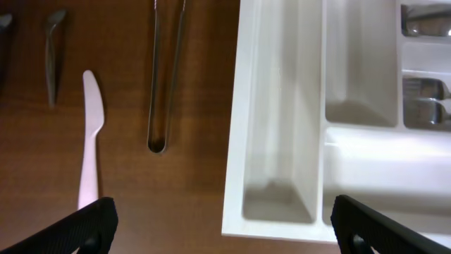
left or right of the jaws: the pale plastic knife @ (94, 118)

left

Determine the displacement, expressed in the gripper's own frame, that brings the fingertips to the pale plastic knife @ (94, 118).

left by 15.8 centimetres, then down by 3.9 centimetres, then forward by 18.1 centimetres

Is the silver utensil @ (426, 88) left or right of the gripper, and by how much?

right by 24.3 centimetres

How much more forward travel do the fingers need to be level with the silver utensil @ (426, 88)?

19.7 centimetres

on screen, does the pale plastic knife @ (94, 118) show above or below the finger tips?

above

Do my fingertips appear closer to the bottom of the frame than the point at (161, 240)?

no

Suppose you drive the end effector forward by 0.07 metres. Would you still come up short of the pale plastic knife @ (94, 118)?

yes

